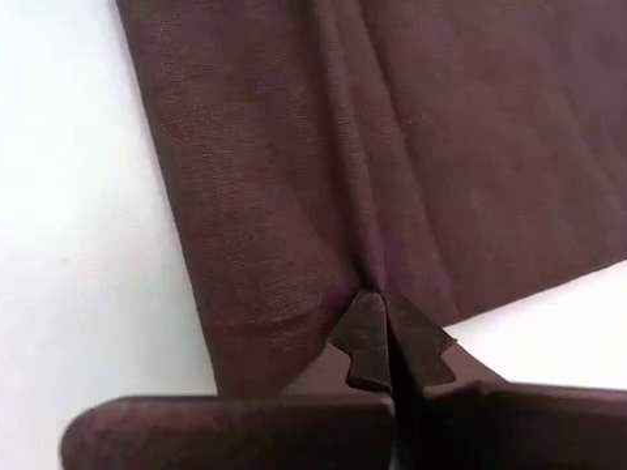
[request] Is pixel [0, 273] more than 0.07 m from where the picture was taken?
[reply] yes
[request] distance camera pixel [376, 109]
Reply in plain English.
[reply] From the viewpoint of this photo, pixel [376, 109] is 0.144 m away.
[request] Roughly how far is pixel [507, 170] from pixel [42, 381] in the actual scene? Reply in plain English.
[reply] Pixel [507, 170] and pixel [42, 381] sit about 0.164 m from each other.
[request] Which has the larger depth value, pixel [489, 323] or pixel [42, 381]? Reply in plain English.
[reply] Between pixel [489, 323] and pixel [42, 381], the object deeper in the scene is pixel [489, 323].
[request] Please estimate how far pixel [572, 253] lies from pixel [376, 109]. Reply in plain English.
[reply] In the real scene, pixel [572, 253] and pixel [376, 109] are separated by 0.090 m, point to point.
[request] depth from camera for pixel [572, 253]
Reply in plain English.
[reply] The distance from the camera to pixel [572, 253] is 0.152 m.
